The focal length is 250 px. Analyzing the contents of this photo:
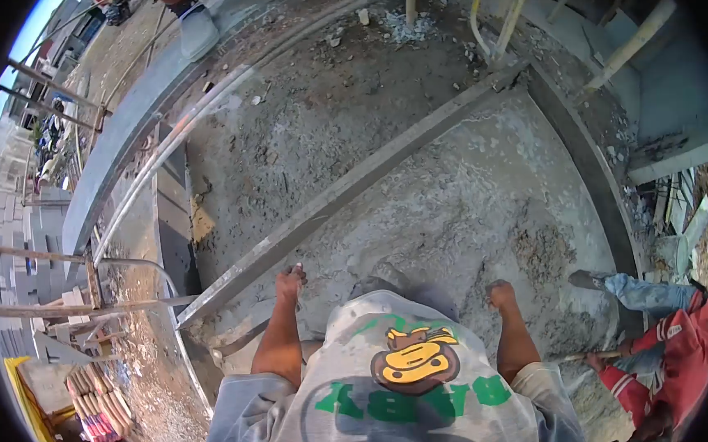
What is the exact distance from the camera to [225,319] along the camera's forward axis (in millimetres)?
1205

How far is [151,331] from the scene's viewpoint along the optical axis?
1353 millimetres

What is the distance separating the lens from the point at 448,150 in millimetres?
1069

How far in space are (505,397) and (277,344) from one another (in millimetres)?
352

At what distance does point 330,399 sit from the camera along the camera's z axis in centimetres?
19.8

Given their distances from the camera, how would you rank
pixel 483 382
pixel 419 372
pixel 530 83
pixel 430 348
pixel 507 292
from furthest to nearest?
pixel 530 83
pixel 507 292
pixel 430 348
pixel 419 372
pixel 483 382

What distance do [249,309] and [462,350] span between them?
3.945 feet

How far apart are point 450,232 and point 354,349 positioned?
0.925 metres

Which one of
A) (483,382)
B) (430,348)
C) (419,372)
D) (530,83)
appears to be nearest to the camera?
(483,382)

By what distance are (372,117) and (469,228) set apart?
74.4cm

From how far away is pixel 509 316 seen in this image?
442 millimetres

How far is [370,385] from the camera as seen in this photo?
216 mm

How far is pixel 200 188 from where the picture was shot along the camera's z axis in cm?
139.0

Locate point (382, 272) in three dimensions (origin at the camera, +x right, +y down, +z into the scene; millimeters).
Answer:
(132, 243, 1177)

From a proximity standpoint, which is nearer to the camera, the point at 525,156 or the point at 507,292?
the point at 507,292

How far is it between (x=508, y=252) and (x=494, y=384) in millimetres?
966

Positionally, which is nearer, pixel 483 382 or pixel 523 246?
pixel 483 382

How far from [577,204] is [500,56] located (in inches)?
31.99

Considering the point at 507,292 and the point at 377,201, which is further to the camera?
the point at 377,201

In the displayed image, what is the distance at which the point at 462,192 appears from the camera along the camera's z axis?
106.8 centimetres

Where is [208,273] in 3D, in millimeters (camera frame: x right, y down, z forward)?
(-883, 310, 1337)

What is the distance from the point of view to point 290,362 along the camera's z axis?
370 millimetres

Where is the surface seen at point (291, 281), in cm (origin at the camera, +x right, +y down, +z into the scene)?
(-14.0, 13.5, 54.1)
